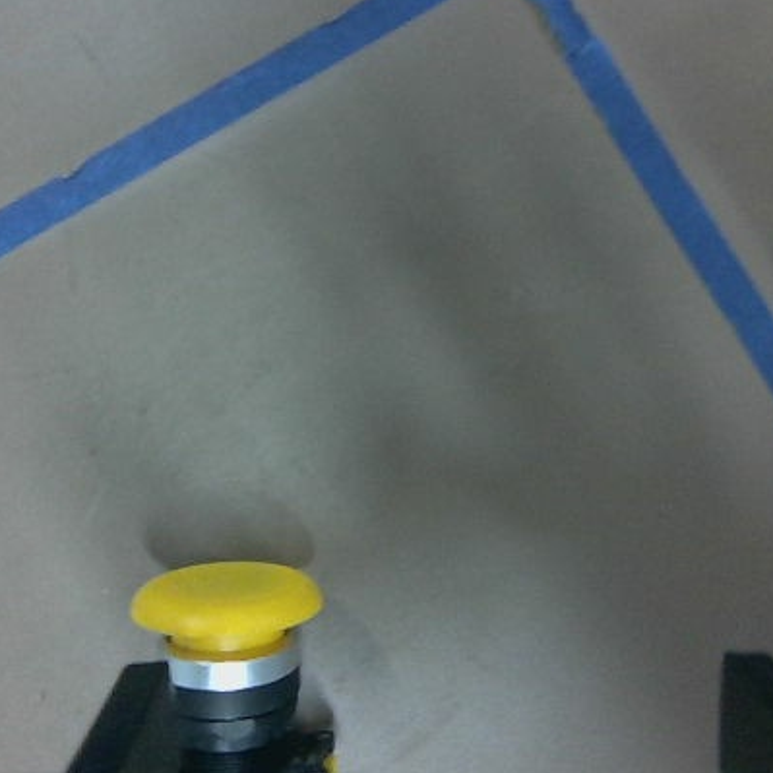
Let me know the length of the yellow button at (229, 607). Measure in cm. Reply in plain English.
Best guess, 3.7 cm.
